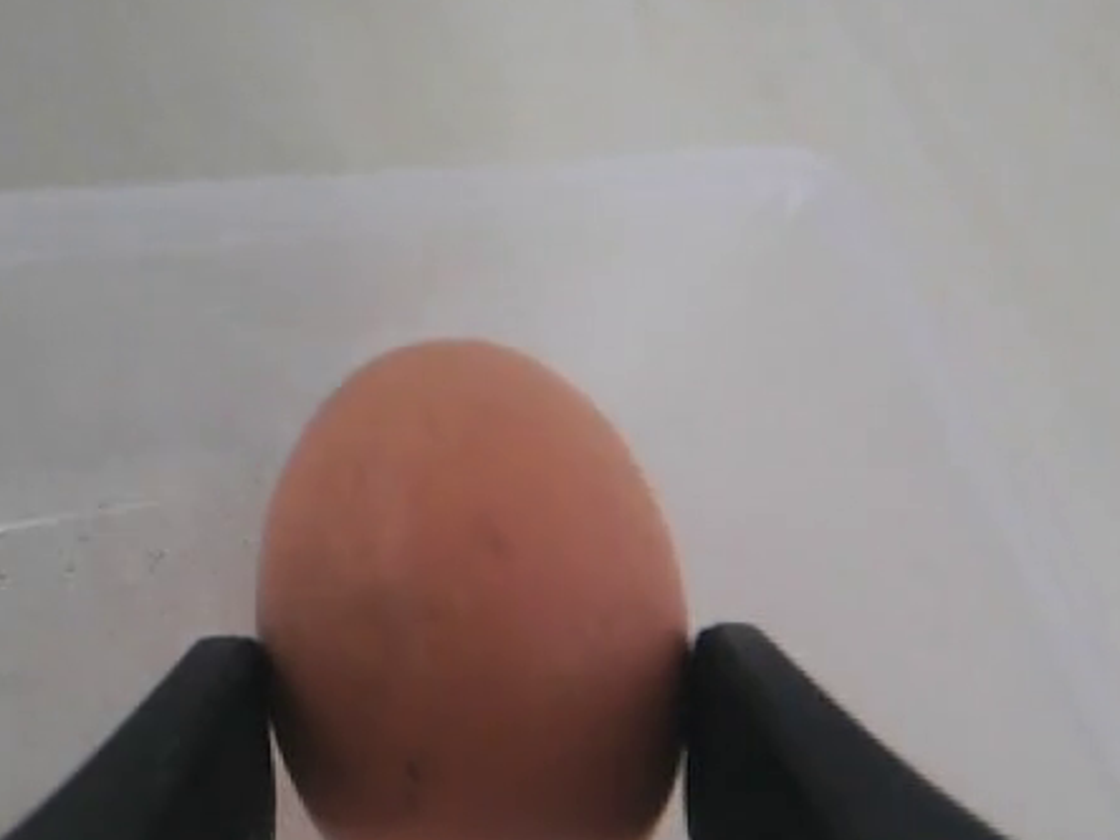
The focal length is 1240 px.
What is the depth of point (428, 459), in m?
0.11
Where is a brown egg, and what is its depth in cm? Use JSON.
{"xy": [476, 616], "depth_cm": 10.2}
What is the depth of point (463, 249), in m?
0.20
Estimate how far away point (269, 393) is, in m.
0.17
